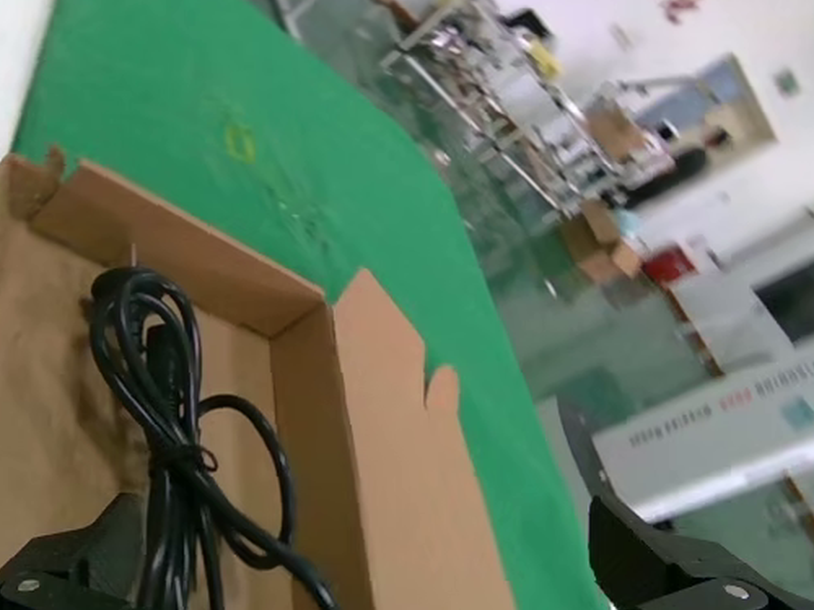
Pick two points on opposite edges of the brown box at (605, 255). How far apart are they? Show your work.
Actual size ~ 58.1 cm
Endpoints: (580, 217), (619, 277)
Apparent size = sqrt((619 - 580)**2 + (277 - 217)**2) = 72 px
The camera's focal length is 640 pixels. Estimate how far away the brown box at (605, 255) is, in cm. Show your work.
Depth = focal length * actual size / apparent size = 640 * 58.1 / 72 = 516.4 cm
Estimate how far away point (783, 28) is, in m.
4.969
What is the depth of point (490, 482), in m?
0.541
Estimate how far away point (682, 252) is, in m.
6.077
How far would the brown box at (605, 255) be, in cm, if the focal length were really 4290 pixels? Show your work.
Depth = focal length * actual size / apparent size = 4290 * 58.1 / 72 = 3461.8 cm
